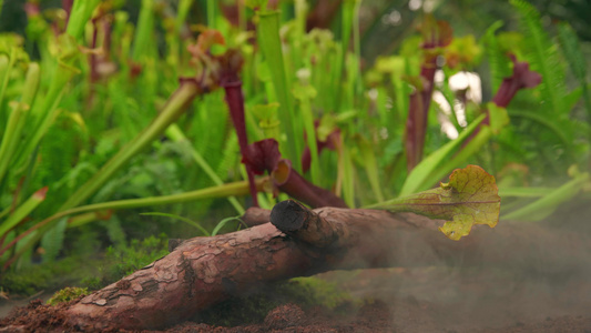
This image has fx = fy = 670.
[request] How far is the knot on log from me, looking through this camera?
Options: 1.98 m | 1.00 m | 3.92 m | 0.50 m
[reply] 0.50 m
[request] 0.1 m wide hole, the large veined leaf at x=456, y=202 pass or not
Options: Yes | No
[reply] Yes
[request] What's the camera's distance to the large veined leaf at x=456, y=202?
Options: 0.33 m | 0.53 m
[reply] 0.53 m
